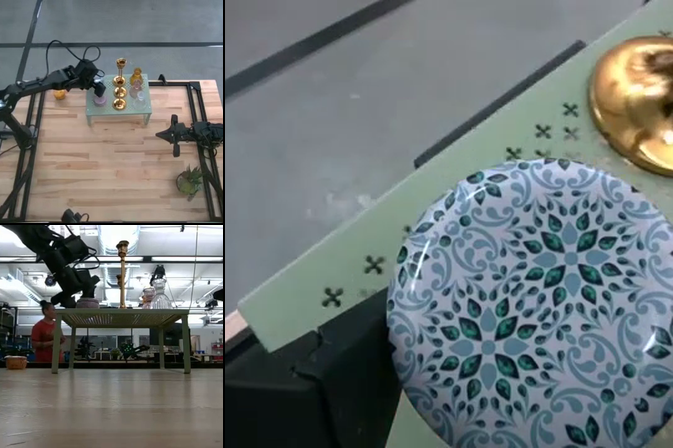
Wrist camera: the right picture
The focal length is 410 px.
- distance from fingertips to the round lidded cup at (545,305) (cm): 3.3
